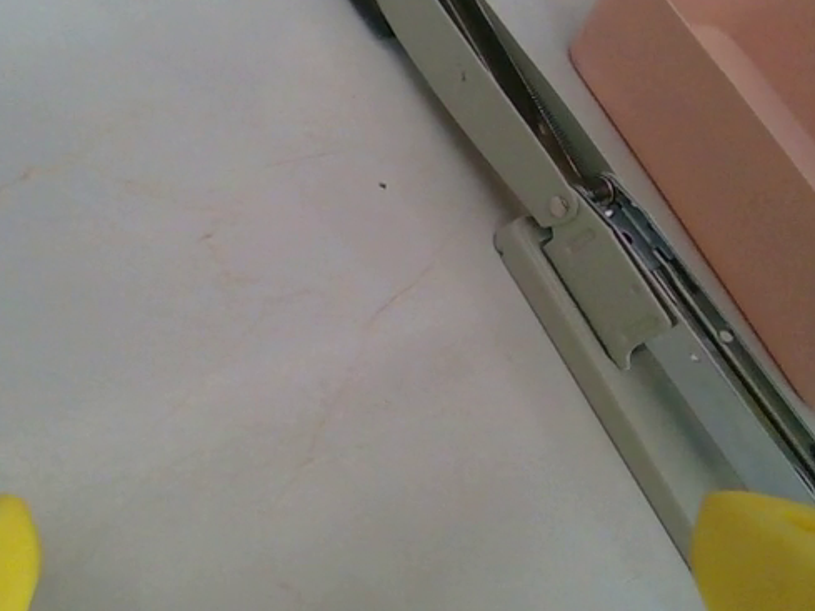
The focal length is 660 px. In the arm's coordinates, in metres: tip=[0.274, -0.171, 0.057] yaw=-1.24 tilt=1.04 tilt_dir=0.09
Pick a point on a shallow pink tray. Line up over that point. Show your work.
Shallow pink tray: at (787, 192)
Where the gripper would land: (280, 567)
Offset right in the image ≈ 0.136 m
Offset up in the image ≈ 0.102 m
Image right, in the arm's axes = (cos(yaw), sin(yaw)) = (cos(-1.24), sin(-1.24)) = (0.325, -0.946)
Image up, in the arm's axes = (-sin(yaw), cos(yaw)) = (0.946, 0.325)
Move = offset right × image right + offset up × image up = 0.136 × (0.325, -0.946) + 0.102 × (0.946, 0.325) = (0.141, -0.096) m
Target = tip + move = (0.274, -0.171) + (0.141, -0.096) = (0.415, -0.267) m
Length of the move = √(0.141² + (-0.096)²) = 0.171 m
Lined up to begin with (within 0.02 m)? 0.171 ≥ 0.02, so no
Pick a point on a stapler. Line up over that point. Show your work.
Stapler: at (697, 405)
Where the gripper would land: (280, 567)
Offset right in the image ≈ 0.096 m
Offset up in the image ≈ 0.038 m
Image right, in the arm's axes = (cos(yaw), sin(yaw)) = (cos(-1.24), sin(-1.24)) = (0.325, -0.946)
Image up, in the arm's axes = (-sin(yaw), cos(yaw)) = (0.946, 0.325)
Move = offset right × image right + offset up × image up = 0.096 × (0.325, -0.946) + 0.038 × (0.946, 0.325) = (0.067, -0.078) m
Target = tip + move = (0.274, -0.171) + (0.067, -0.078) = (0.341, -0.249) m
Length of the move = √(0.067² + (-0.078)²) = 0.103 m
Lined up to begin with (within 0.02 m)? 0.103 ≥ 0.02, so no
